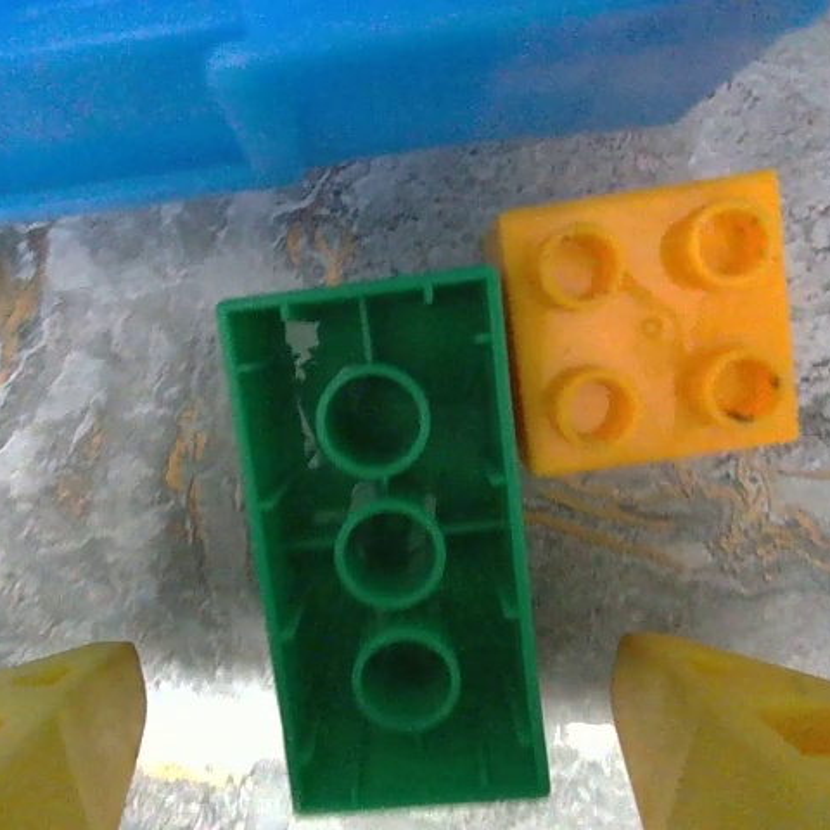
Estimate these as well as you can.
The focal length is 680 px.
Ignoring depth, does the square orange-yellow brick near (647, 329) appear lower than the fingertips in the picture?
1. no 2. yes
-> 1. no
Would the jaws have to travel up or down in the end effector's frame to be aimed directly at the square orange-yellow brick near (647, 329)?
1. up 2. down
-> 1. up
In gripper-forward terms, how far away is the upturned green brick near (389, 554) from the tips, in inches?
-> 0.3in
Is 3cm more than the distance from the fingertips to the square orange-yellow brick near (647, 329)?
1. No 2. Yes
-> 1. No
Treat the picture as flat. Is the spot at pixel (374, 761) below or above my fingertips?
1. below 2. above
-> 1. below
